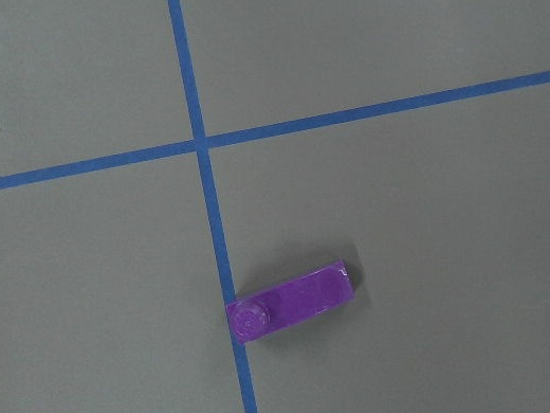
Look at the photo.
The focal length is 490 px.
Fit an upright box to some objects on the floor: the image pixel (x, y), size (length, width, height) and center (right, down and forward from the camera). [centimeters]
- purple rectangular block: [297, 300]; [9.0, 3.1, 5.6]; [1.4, 7.1, 37.5] cm

